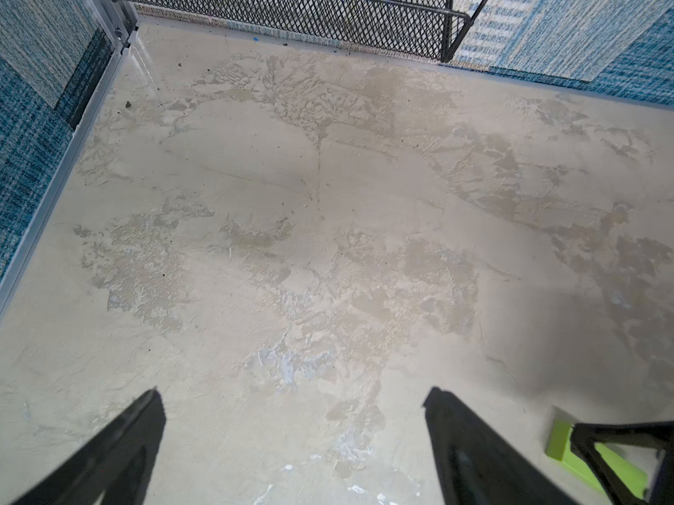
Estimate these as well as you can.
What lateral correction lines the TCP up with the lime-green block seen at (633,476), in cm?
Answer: 25.3 cm right
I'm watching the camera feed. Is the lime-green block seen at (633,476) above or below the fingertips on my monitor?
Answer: below
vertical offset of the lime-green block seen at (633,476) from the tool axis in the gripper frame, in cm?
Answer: 15.9 cm down
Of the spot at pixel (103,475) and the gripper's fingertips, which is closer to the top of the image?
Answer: the gripper's fingertips
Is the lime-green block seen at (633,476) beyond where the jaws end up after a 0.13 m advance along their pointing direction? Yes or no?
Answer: no
